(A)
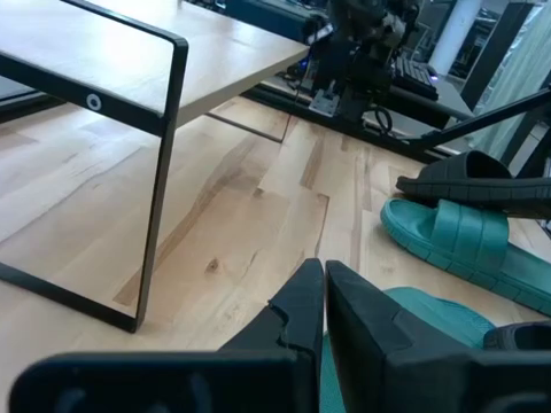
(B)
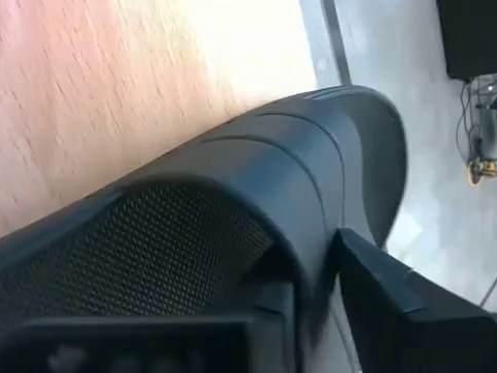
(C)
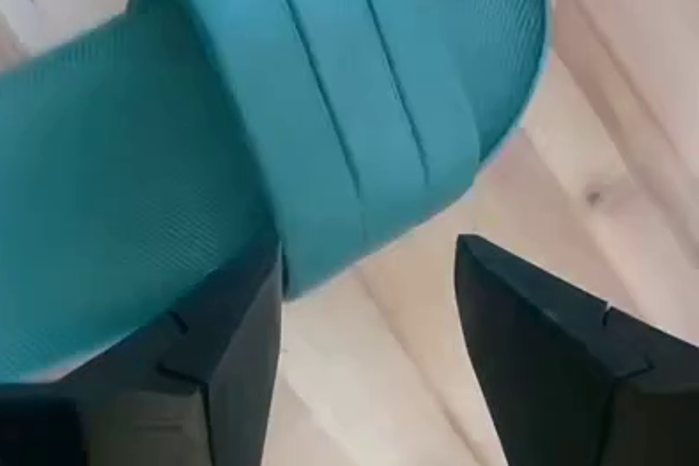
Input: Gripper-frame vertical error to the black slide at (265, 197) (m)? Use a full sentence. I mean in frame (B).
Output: The gripper's vertical error to the black slide at (265, 197), expressed in its own frame, is 0.022 m up.
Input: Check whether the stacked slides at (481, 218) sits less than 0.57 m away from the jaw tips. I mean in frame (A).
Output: yes
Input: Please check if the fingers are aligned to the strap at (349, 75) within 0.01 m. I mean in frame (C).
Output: no
